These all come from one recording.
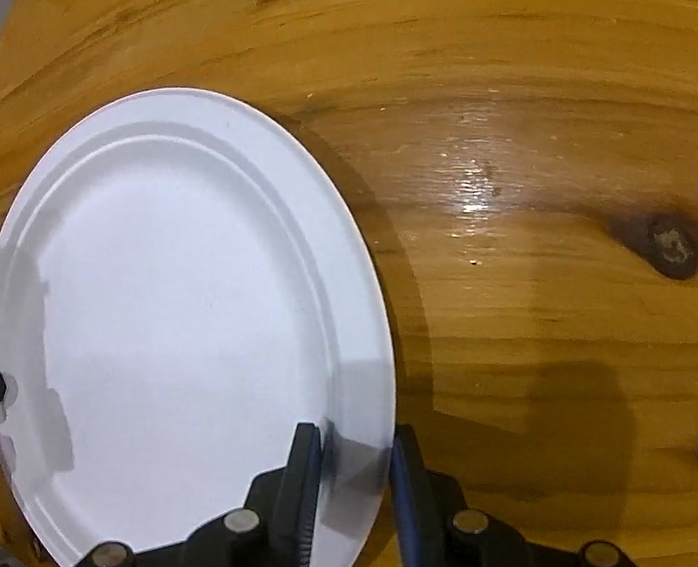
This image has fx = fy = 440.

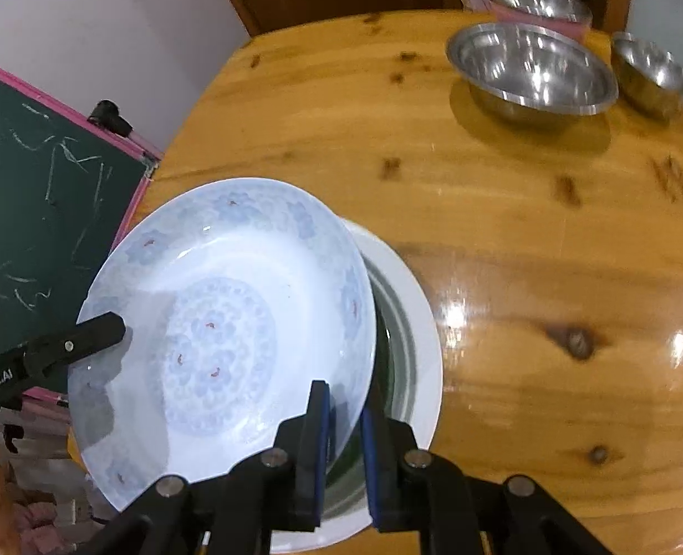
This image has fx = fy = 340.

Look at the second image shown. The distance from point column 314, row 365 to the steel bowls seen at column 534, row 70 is 323 mm.
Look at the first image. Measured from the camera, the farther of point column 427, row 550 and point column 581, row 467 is point column 581, row 467.
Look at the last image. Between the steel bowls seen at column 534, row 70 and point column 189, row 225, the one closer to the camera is point column 189, row 225.
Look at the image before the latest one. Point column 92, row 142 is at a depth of 152 mm.
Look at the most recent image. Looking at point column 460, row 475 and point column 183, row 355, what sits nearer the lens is point column 460, row 475.
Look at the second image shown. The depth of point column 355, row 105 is 295 mm.
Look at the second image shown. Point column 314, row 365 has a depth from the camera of 140 mm.
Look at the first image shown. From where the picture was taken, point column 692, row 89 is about 106 mm away.
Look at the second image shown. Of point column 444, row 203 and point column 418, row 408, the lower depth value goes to point column 418, row 408.
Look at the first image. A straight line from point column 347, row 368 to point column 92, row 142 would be 139 mm long.
